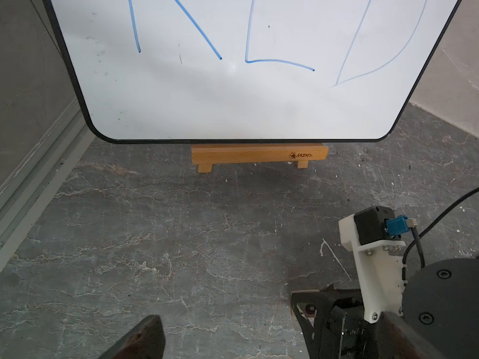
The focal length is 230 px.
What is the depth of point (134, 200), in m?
0.297
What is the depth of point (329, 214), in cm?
37.2
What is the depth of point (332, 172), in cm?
40.3
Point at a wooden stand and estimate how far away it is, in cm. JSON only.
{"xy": [209, 154], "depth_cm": 28.6}
